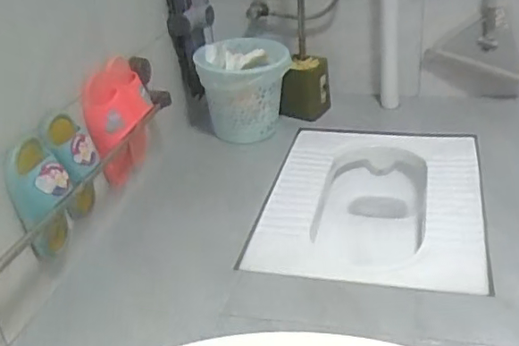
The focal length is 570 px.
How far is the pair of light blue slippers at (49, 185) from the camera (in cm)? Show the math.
Edges: (52, 115), (51, 258)
Real span ≈ 23.4 cm
Span in pixels = √((52 - 51)² + (258 - 115)²) = 143 px
Distance = focal length · real span / span in pixels = 570 · 23.4 / 143 = 93.3 cm
